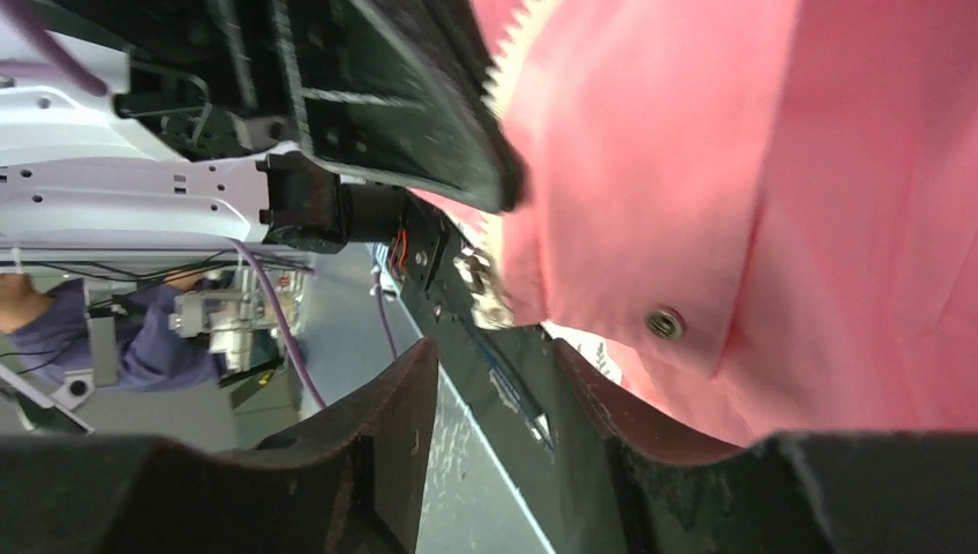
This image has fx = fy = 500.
Q: Hit the metal snap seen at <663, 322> sideways toward the nearest side edge of the frame. Which way is that, right or left?
A: Right.
Q: If the gripper moved right, as seen from its wrist camera, would that carry it toward the metal snap?
A: Yes.
Q: If air were blown at the cloth seen at <742, 135> from the outside inward toward the photo's middle, which way would the cloth seen at <742, 135> be pushed, left or right?
A: Left.
